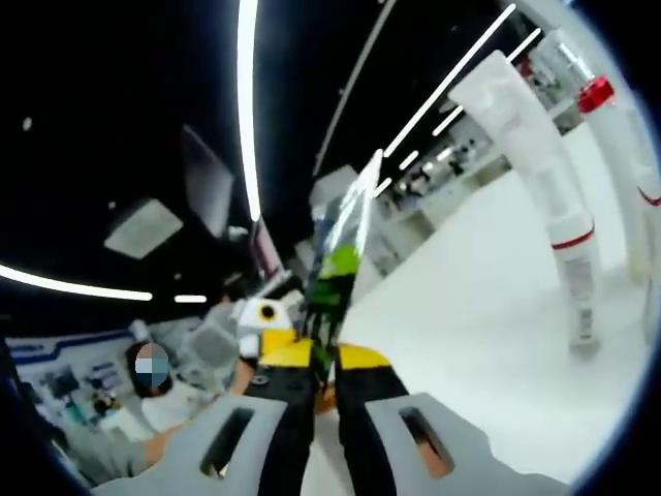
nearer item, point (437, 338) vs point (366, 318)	point (437, 338)
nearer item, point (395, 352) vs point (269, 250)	point (395, 352)
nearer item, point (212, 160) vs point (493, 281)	point (493, 281)
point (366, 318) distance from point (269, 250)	49.1 centimeters
